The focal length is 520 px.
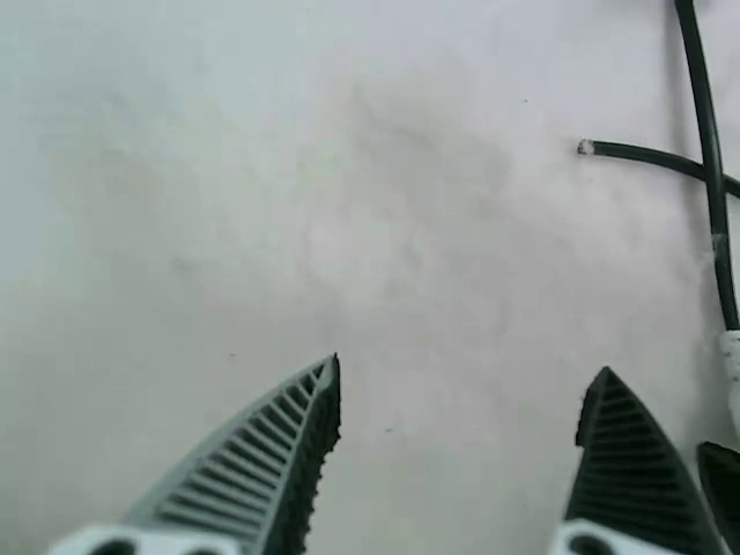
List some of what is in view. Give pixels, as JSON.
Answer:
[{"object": "black cord", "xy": [707, 172]}]

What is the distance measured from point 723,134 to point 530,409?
0.109m

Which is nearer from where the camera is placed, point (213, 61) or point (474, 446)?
point (474, 446)

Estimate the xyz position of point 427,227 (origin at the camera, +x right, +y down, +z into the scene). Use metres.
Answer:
(0.019, -0.017, 0.175)

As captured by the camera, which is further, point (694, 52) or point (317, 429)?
point (694, 52)

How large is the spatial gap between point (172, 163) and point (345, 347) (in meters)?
0.092

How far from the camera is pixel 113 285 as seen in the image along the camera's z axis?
0.606 feet

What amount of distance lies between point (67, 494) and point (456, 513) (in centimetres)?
12.8

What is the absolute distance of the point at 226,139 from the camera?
0.189 meters

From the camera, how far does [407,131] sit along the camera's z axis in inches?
7.14

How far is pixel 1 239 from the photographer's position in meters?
0.192

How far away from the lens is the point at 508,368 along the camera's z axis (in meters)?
0.165

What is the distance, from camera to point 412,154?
18.0 cm

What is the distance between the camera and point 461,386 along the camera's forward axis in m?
0.166

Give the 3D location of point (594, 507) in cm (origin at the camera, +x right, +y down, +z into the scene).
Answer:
(3.6, 3.7, 8.4)

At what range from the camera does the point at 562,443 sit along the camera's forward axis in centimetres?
16.0

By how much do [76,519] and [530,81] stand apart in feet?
0.693

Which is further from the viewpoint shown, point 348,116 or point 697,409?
point 348,116
